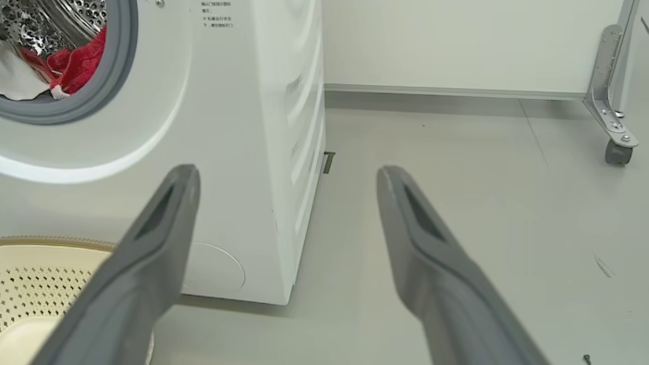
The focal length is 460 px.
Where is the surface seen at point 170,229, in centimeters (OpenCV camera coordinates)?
(-3.1, 0.9, 8.8)

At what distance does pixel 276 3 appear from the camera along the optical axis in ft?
1.506

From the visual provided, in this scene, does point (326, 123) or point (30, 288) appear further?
point (326, 123)

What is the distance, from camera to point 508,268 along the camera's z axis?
66.7 cm

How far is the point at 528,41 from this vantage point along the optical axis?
3.033ft

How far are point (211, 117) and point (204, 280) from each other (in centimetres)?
24.5

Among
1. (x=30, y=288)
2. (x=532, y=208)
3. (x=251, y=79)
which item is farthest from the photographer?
(x=532, y=208)

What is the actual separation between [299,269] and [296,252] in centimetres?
4.8

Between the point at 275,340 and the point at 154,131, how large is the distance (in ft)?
0.983

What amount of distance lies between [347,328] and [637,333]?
34.3 centimetres

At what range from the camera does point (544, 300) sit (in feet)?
2.032

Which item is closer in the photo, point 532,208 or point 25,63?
point 25,63

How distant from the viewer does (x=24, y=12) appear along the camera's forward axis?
59.1 cm

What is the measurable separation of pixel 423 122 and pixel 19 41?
2.631 feet

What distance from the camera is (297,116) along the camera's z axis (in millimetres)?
579

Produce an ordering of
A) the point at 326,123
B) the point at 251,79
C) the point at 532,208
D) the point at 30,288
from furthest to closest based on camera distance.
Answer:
the point at 326,123
the point at 532,208
the point at 30,288
the point at 251,79

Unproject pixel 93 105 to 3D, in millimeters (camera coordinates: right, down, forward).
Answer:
(-256, -86, 473)

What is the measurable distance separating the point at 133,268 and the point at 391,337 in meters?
0.537

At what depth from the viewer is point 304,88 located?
632 millimetres

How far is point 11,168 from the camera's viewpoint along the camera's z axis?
53.0cm

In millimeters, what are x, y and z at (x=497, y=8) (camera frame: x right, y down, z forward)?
(330, -335, 899)

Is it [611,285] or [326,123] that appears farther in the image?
[326,123]

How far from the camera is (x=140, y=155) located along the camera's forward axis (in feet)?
1.599
